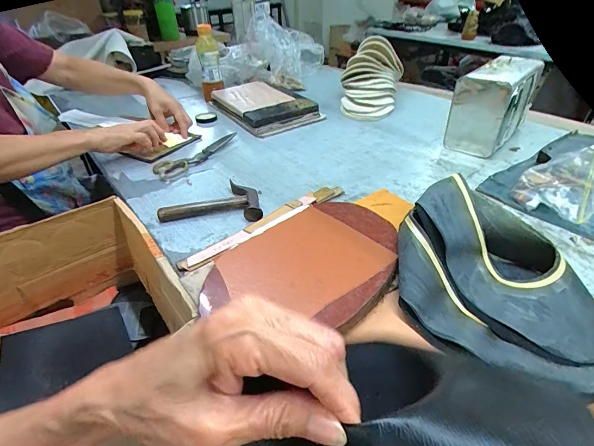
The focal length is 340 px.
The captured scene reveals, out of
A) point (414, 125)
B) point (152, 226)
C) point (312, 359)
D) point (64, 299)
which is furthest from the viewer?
point (414, 125)

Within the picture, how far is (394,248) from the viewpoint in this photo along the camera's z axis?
18.64 inches

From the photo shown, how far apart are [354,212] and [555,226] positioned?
33.1 cm

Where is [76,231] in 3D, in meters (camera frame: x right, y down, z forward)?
(-0.386, 0.016, 0.596)

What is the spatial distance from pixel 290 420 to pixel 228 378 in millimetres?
31

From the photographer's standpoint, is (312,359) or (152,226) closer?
(312,359)

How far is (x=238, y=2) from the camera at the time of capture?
5.031ft

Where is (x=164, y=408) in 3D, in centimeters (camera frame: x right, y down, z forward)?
(-5.4, 7.6, 13.9)

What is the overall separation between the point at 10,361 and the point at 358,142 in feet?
2.622

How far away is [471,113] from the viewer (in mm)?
745

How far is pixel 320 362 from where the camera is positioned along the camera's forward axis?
14.1cm

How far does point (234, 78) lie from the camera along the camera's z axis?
130.5cm

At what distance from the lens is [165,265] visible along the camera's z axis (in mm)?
493

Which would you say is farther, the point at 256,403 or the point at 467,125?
the point at 467,125

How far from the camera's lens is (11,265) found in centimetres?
56.0

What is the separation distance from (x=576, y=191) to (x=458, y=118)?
0.281 meters

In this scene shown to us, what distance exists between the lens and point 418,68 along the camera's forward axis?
8.517 feet

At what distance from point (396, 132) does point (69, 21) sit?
42.87 inches

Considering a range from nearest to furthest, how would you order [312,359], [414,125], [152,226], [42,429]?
1. [312,359]
2. [42,429]
3. [152,226]
4. [414,125]

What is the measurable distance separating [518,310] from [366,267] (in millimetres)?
179

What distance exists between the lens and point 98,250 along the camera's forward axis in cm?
64.2

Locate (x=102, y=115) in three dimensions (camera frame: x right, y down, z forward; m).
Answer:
(-0.555, -0.307, 0.973)

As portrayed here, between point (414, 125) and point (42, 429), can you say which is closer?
point (42, 429)
